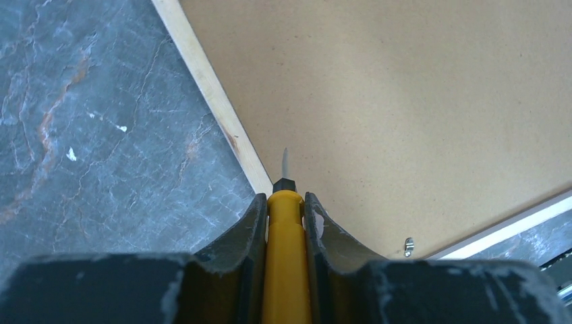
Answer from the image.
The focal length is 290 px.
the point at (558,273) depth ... 34.8 cm
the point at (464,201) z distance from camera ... 28.8 cm
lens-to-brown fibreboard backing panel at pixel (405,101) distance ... 25.0 cm
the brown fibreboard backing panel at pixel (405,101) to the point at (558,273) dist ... 30.6 cm
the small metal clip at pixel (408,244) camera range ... 29.5 cm
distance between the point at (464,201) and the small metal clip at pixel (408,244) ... 7.0 cm
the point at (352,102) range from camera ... 24.5 cm
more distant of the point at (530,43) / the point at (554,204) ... the point at (554,204)
